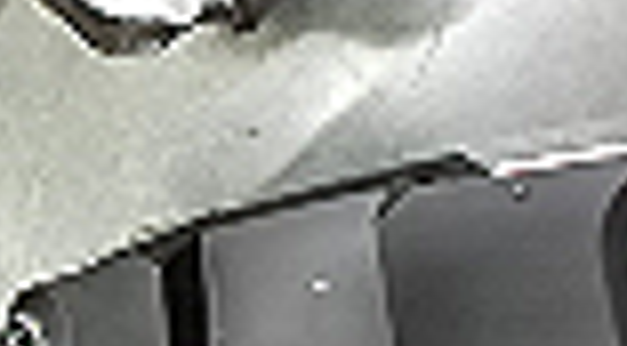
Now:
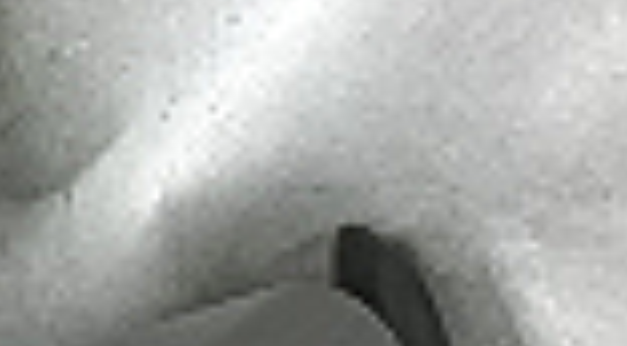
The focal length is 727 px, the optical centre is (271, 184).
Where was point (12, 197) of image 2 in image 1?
[376, 28]
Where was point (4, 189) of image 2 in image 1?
[369, 20]
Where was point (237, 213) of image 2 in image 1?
[624, 60]
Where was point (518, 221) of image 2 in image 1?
out of view
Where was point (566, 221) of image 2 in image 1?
out of view
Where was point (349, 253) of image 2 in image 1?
out of view
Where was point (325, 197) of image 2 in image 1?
out of view
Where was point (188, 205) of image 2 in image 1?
[570, 48]
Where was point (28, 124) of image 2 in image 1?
out of view
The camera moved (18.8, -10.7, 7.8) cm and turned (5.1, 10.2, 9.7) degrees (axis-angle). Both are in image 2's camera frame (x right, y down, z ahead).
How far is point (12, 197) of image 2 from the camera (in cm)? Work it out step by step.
Same point in image 1: (376, 28)
Lens distortion: small
With the camera's turn undone = (376, 28) rotated by (-5.1, -10.2, -9.7) degrees = (224, 91)
Shift in x = 224 - 12 = 212 px
Pixels from centre = 224 - 271 = -47 px
Depth = (focal length * move right - pixels from centre * move ahead) / shift = (727 * 18.8 - (-47) * 7.8) / 212 = (13667.6 - (-366.6)) / 212 = 14034.2 / 212 = 66.2 cm
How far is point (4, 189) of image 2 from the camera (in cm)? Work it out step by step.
Same point in image 1: (369, 20)
Lens distortion: small
With the camera's turn undone = (369, 20) rotated by (-5.1, -10.2, -9.7) degrees = (216, 84)
Shift in x = 216 - 4 = 212 px
Pixels from centre = 216 - 271 = -55 px
Depth = (focal length * move right - pixels from centre * move ahead) / shift = (727 * 18.8 - (-55) * 7.8) / 212 = (13667.6 - (-429)) / 212 = 14096.6 / 212 = 66.5 cm
